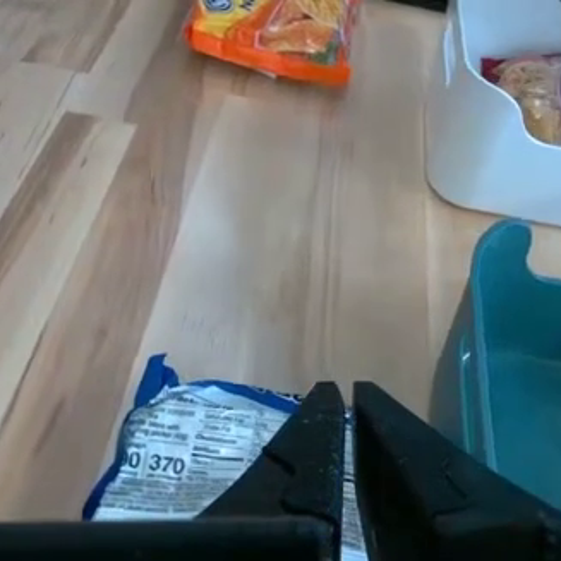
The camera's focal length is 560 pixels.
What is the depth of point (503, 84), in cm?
32.7
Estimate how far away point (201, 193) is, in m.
0.311
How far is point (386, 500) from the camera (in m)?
0.076
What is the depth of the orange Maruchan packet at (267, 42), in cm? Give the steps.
Physical size ≈ 10.5 cm
Edge pixels: (189, 42), (349, 42)
Size in the image = 349 - 189 = 160 px
Depth = focal length * physical size / size in the image = 560 * 10.5 / 160 = 36.8 cm
